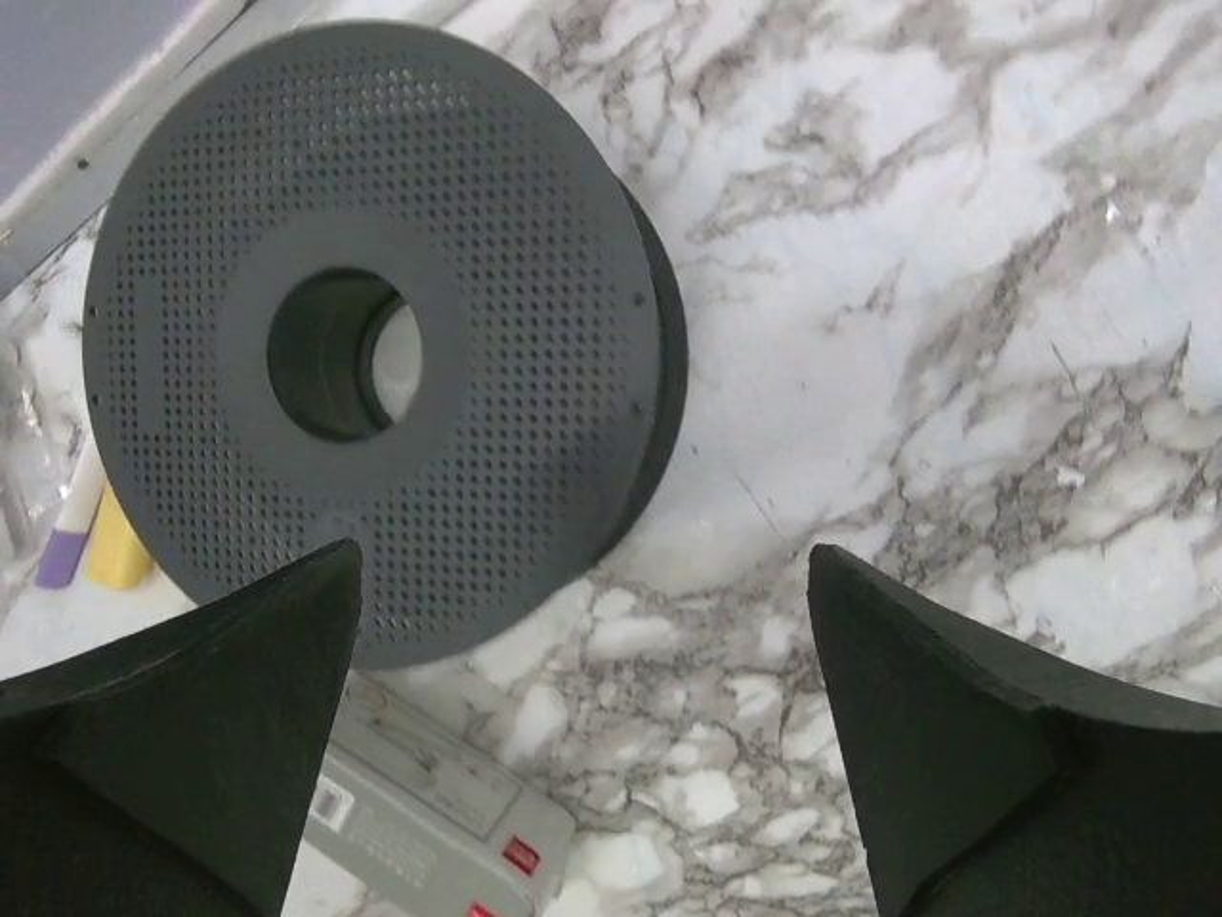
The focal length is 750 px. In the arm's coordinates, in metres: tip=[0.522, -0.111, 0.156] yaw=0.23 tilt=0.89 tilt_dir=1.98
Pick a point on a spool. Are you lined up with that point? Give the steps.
Spool: at (363, 363)
Where the gripper would land if lowered straight down: (678, 517)
Offset right in the picture: about -0.123 m
Offset up in the picture: about 0.060 m
Picture right, in the arm's axes = (cos(yaw), sin(yaw)) = (cos(0.23), sin(0.23)) = (0.974, 0.228)
Picture up, in the arm's axes = (-sin(yaw), cos(yaw)) = (-0.228, 0.974)
Move = offset right * picture right + offset up * picture up = -0.123 * (0.974, 0.228) + 0.060 * (-0.228, 0.974) = (-0.133, 0.030) m
Goal = tip + move = (0.522, -0.111) + (-0.133, 0.030) = (0.389, -0.081) m
Length of the move = sqrt((-0.133)^2 + 0.030^2) = 0.136 m
Lined up (within 0.02 m)? 0.136 >= 0.02, so no
